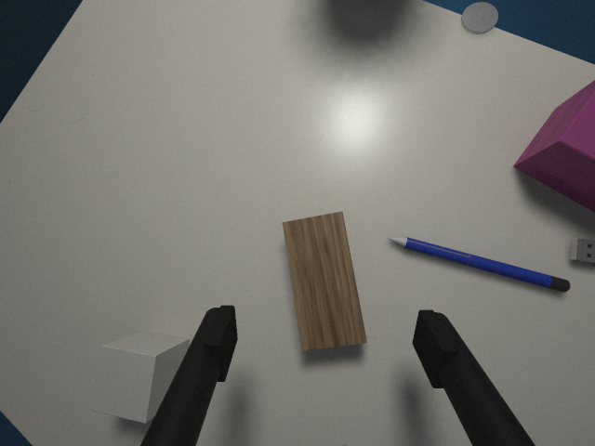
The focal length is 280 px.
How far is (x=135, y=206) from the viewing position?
207mm

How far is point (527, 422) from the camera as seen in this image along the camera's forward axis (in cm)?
15.0

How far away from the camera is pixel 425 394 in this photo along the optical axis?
159 mm

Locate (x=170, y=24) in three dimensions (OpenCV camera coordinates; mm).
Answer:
(-103, -161, 225)

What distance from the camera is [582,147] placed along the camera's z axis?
130mm

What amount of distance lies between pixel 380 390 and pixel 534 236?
0.418 feet

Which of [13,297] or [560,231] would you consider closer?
[560,231]

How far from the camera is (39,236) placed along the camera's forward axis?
0.714ft

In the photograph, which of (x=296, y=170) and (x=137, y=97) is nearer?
(x=296, y=170)

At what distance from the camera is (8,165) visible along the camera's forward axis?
0.762ft

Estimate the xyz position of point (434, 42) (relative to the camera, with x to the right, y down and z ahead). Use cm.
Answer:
(9.3, -12.2, 18.7)

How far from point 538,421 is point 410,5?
268 millimetres

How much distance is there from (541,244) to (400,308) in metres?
0.089

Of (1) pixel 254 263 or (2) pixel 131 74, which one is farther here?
(2) pixel 131 74

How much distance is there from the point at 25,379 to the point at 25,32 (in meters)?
0.298

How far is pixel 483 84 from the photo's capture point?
0.178m

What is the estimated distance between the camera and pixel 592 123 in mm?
130
